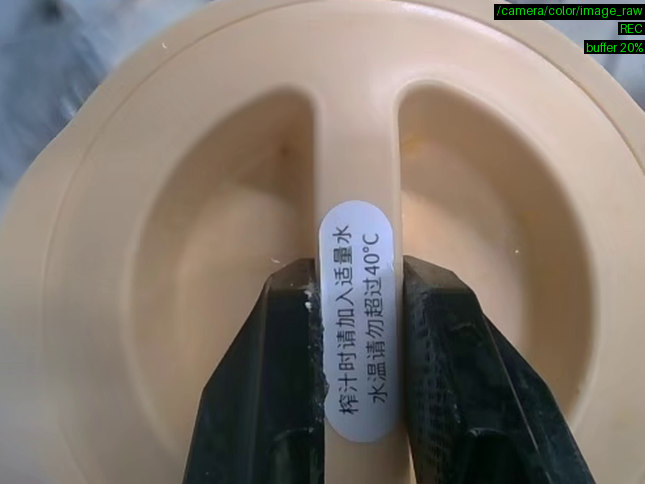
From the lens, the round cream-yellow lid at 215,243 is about 11.2 centimeters away.
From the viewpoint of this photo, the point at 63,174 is 9.8 centimeters away.
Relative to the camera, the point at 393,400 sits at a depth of 8.5 centimeters.
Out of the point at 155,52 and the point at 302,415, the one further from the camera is the point at 155,52.
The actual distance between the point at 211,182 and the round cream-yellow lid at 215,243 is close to 1.4 centimeters.
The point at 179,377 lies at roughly 10.3 centimeters from the camera.
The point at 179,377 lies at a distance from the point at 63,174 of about 4.7 centimeters.
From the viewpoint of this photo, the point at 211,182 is 10.9 centimeters away.
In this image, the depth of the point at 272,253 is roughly 11.4 centimeters.
